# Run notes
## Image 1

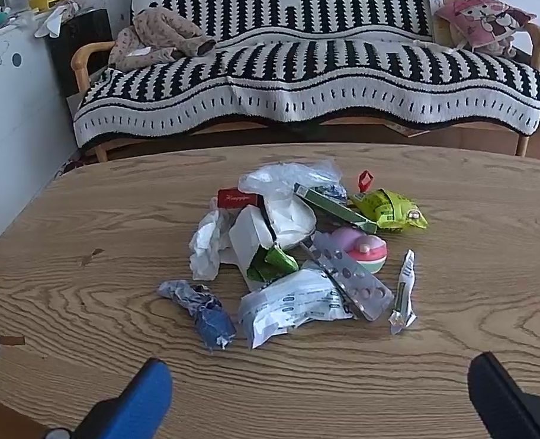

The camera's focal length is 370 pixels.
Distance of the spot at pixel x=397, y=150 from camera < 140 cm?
Yes.
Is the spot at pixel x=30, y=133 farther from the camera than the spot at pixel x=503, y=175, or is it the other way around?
I'd go with the spot at pixel x=30, y=133.
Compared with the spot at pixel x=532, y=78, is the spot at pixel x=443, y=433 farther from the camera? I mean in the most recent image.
No.
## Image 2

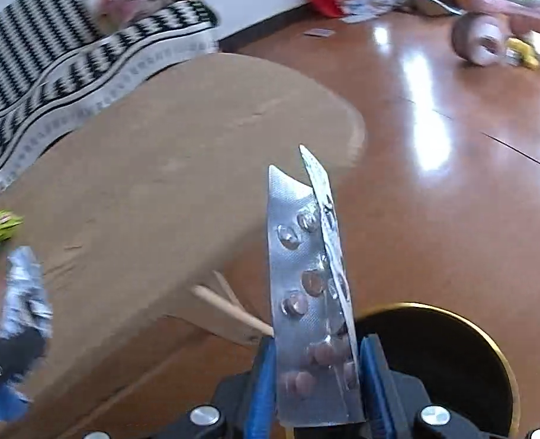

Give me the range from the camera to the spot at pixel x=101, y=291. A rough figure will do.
Estimated at 29 cm.
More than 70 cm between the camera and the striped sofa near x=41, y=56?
Yes.
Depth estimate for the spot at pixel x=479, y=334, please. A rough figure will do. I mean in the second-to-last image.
31 cm or so.
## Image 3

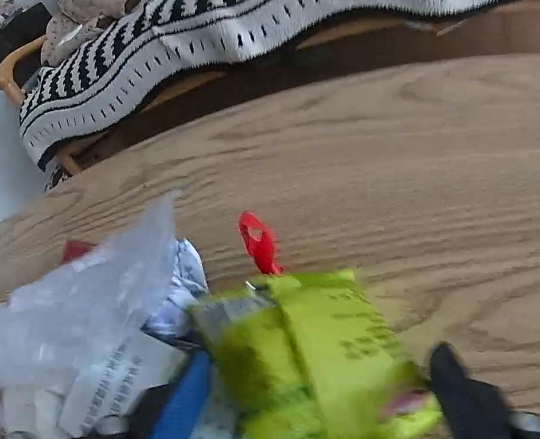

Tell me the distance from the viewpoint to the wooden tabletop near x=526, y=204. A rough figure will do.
Maybe 15 cm.
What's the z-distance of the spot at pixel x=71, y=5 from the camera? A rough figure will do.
I'd say 101 cm.
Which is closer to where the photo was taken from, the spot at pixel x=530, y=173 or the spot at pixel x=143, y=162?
That's the spot at pixel x=530, y=173.
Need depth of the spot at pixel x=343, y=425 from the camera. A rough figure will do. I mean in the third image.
Depth: 9 cm.
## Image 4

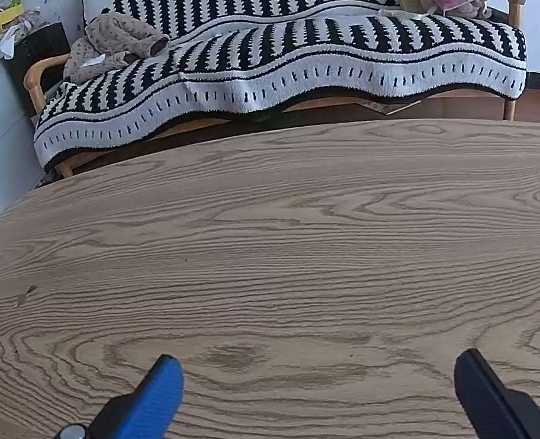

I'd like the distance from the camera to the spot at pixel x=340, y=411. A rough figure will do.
I'd estimate 23 cm.
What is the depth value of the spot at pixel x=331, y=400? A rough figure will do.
It's roughly 23 cm from the lens.
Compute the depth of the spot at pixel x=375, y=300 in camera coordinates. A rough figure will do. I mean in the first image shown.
Close to 33 cm.
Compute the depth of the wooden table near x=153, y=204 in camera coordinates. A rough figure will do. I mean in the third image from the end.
35 cm, roughly.
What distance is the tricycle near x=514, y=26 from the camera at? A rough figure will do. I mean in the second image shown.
123 cm or so.
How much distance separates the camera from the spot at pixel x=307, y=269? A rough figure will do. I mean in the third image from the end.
Looks like 13 cm.
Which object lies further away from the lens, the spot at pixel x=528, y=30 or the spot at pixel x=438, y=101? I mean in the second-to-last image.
The farther one is the spot at pixel x=528, y=30.
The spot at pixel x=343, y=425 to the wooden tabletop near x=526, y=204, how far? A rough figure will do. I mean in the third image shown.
roughly 14 cm
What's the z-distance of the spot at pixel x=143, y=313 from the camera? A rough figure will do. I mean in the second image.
Somewhere near 26 cm.
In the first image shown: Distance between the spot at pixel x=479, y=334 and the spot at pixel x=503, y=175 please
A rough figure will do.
I'd say 34 cm.
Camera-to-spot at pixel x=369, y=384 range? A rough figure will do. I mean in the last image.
Its depth is about 23 cm.
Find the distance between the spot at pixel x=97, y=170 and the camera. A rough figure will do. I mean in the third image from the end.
46 cm, roughly.
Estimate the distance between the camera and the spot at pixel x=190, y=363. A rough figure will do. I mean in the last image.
Somewhere near 28 cm.
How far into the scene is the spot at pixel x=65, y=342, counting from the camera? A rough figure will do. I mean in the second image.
Roughly 27 cm.
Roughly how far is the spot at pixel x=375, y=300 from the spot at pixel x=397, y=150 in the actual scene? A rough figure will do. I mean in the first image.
That's roughly 36 cm.
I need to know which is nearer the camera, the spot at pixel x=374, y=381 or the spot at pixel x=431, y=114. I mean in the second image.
I'd say the spot at pixel x=374, y=381.
